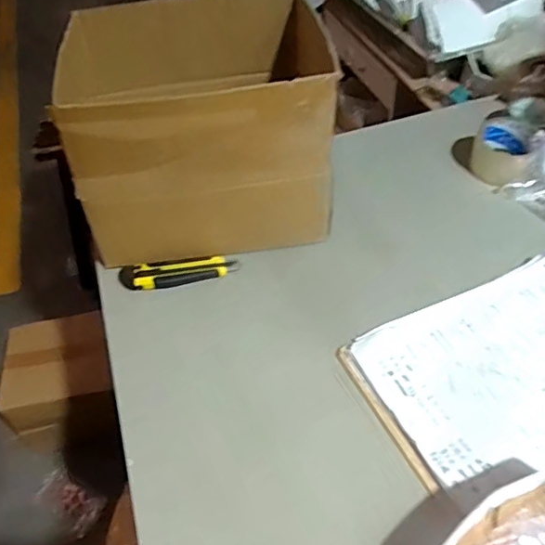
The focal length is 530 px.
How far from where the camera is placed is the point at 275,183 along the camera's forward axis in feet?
2.082

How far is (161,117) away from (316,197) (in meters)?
0.210

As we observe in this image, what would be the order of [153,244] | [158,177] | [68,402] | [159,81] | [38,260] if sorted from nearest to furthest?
[158,177] < [153,244] < [159,81] < [68,402] < [38,260]

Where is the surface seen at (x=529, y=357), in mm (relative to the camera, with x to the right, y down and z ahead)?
(274, 91, 586)

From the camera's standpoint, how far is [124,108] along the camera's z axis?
0.539 metres

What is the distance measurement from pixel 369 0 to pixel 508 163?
0.581 metres

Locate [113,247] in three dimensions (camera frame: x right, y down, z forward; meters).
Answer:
(-0.212, -0.034, 0.696)

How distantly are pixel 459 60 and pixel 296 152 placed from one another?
22.92 inches

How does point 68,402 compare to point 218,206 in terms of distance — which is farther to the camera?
point 68,402

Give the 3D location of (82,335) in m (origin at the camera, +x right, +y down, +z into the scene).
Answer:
(-0.498, 0.163, 1.364)

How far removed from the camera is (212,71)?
0.781 m

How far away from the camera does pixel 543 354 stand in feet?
1.933

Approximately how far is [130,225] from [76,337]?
0.806 metres

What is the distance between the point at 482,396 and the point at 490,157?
0.367 metres

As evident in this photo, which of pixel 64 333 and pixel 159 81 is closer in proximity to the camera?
pixel 159 81

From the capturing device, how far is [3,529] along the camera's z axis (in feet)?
4.465

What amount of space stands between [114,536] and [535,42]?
1242mm

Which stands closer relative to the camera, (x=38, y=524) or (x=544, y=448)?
(x=544, y=448)

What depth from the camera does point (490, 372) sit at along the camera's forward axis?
0.577 metres

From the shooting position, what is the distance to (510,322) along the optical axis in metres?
0.616

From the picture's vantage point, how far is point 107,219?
664 millimetres

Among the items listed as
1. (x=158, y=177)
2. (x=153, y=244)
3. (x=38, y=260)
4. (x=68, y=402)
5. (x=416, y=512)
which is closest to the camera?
(x=416, y=512)

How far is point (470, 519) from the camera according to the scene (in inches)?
17.06
